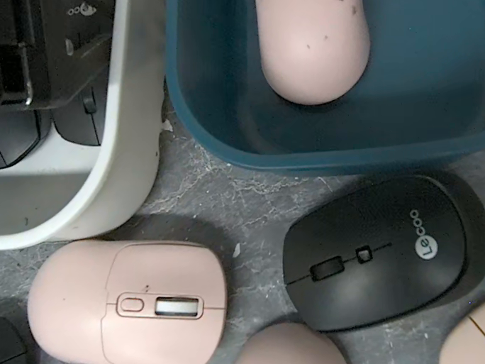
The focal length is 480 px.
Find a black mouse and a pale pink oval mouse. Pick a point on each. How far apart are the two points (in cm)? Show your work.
Black mouse: pixel (390, 249), depth ≈ 20.9 cm
Pale pink oval mouse: pixel (125, 302), depth ≈ 21.9 cm
Offset in the image plane ≈ 12.2 cm
Depth offset = 21.9 - 20.9 = 1.0 cm
Straight-line distance = √(offset in the image plane² + depth offset²) = √(12.2² + 1.0²) = 12.2 cm
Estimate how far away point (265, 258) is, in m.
0.248
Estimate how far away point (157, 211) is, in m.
0.265
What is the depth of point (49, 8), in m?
0.177
